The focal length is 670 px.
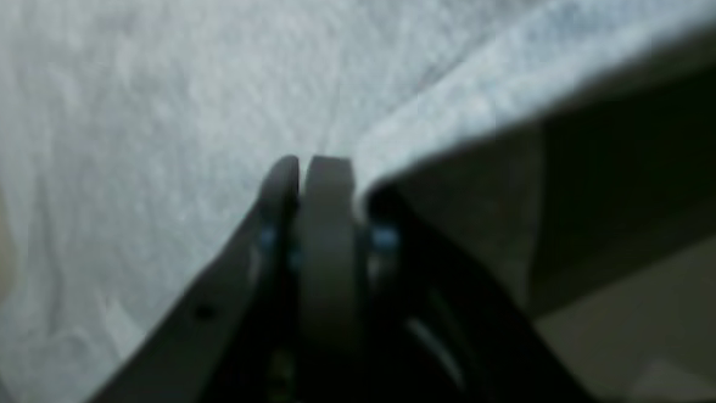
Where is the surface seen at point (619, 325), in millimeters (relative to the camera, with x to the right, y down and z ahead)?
(62, 30, 158)

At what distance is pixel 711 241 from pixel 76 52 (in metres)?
0.333

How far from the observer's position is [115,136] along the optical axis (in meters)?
0.349

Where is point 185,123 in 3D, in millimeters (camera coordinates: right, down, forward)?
(-75, -33, 292)

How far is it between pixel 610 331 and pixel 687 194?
0.038m

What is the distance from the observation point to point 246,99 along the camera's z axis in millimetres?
255

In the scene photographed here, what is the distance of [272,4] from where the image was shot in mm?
235

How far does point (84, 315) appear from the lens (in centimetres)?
43.4

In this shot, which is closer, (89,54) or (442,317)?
(442,317)

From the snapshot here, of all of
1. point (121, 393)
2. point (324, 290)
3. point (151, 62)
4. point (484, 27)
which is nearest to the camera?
point (121, 393)

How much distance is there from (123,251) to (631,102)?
29.1 centimetres

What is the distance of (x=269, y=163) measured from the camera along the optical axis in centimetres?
25.0

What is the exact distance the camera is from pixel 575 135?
0.159 m

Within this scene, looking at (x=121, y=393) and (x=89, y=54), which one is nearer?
(x=121, y=393)

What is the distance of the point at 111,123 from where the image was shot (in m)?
0.349

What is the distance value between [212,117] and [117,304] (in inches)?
6.57

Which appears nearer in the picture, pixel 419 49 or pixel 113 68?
pixel 419 49

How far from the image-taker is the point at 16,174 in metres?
0.492

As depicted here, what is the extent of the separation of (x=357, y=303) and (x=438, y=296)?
0.043ft

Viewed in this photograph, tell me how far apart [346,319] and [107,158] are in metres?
0.303

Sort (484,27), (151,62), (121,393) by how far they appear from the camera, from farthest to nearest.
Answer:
(151,62)
(484,27)
(121,393)

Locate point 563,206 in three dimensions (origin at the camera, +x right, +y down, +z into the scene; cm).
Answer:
(4.9, 0.2, 16.3)

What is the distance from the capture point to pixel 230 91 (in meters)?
0.262
